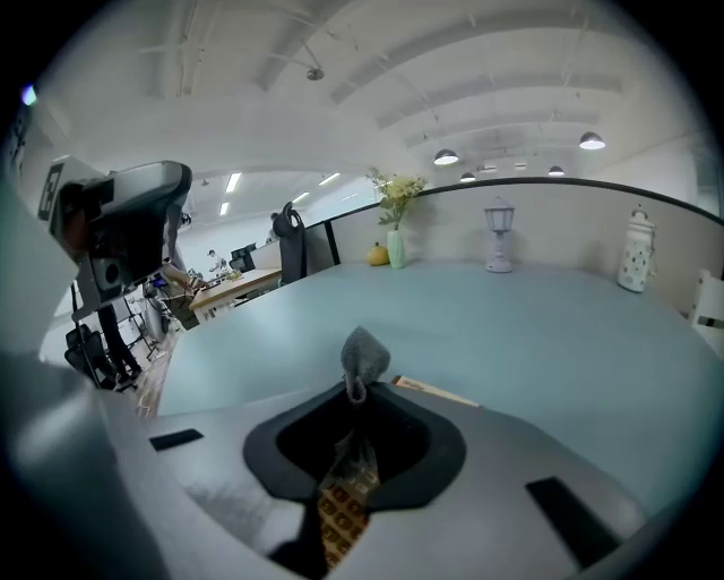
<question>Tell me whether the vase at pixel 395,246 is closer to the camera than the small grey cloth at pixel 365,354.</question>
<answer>No.</answer>
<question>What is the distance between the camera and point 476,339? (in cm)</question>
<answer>18.8 centimeters.</answer>
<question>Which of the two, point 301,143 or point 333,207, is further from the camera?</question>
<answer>Point 333,207.</answer>
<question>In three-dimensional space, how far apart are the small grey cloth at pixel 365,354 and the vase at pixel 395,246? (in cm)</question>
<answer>48.8 centimeters.</answer>
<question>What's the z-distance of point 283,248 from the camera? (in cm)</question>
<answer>105.4 centimeters.</answer>
